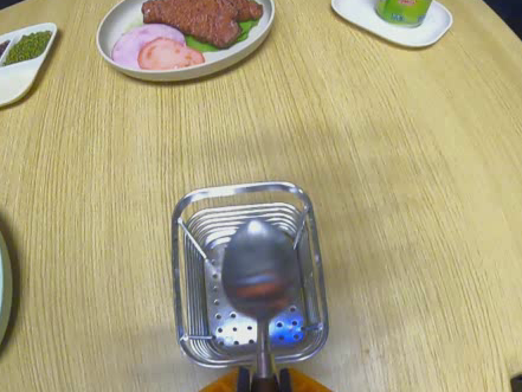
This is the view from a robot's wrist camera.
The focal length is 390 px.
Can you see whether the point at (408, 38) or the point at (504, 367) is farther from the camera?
the point at (408, 38)

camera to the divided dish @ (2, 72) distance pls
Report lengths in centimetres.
roughly 41.1 cm

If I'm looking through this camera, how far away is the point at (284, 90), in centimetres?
roughly 37.7 cm

